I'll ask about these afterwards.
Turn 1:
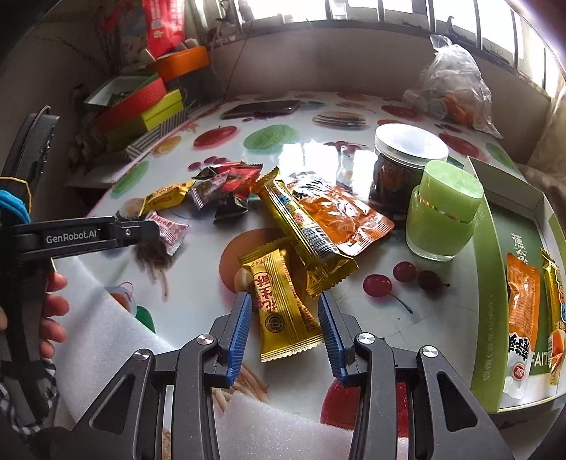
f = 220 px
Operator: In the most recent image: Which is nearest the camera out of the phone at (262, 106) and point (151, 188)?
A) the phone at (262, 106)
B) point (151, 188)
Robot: B)
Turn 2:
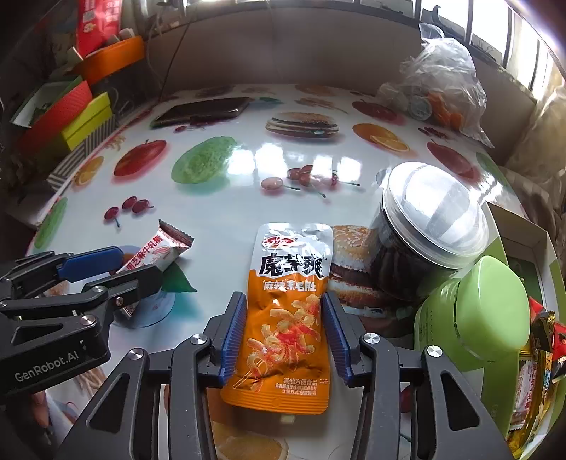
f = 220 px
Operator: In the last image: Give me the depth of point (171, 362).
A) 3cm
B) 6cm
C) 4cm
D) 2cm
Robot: B)
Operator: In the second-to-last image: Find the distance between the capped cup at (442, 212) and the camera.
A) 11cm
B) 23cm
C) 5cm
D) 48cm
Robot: A)
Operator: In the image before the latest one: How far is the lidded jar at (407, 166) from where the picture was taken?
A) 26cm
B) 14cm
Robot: B)
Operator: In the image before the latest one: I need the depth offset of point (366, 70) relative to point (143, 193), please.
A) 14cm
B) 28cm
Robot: A)
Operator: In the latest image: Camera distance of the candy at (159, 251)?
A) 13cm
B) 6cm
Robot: A)
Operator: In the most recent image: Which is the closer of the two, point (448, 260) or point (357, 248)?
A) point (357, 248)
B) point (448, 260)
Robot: B)
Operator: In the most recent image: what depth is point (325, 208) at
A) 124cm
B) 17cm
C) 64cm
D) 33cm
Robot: B)
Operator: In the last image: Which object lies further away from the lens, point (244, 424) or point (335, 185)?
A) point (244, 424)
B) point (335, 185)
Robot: B)
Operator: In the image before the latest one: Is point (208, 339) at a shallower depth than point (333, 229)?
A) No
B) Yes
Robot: B)
